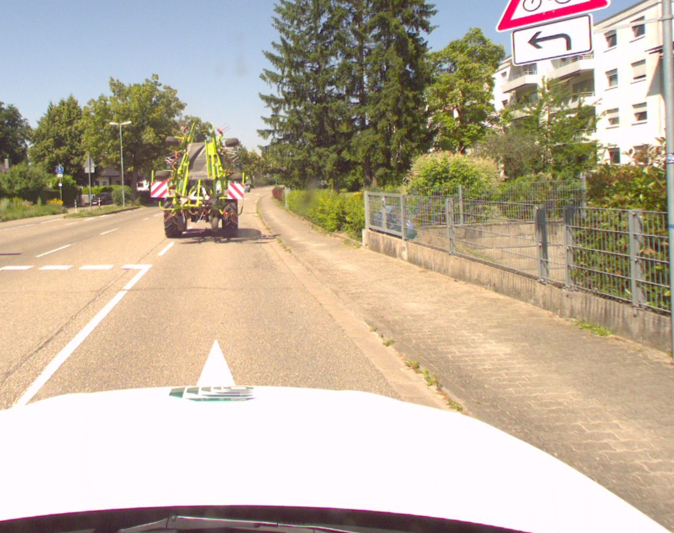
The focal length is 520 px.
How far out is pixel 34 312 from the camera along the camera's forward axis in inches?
236

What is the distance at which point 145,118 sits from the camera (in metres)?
39.9

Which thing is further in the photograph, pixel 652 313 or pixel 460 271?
pixel 460 271

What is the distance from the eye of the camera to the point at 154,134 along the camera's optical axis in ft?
126

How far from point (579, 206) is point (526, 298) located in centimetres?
150

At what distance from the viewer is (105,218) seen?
2613cm

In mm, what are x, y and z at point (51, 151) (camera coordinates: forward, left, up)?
(50697, 31037, 12003)

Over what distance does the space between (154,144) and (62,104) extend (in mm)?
23683

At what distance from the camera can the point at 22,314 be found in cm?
596

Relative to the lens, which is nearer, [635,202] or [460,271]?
[635,202]

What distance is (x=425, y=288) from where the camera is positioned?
26.5ft

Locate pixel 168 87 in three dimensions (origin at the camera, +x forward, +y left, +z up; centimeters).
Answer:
(4229, 1460, 1533)

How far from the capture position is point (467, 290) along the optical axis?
780cm

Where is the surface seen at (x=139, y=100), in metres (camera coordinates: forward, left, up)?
(38.75, 15.91, 13.12)

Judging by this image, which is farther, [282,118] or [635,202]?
[282,118]

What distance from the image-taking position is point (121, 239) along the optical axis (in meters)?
15.4

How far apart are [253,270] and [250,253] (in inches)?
94.2

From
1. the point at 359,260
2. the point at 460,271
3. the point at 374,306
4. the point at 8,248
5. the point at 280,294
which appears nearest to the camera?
the point at 374,306

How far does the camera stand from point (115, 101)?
39604 millimetres

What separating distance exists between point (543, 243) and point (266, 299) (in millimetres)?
3389

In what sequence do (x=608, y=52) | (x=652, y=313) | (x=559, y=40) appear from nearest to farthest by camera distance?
1. (x=559, y=40)
2. (x=652, y=313)
3. (x=608, y=52)

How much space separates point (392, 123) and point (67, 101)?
38134 millimetres

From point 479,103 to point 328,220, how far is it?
3275cm
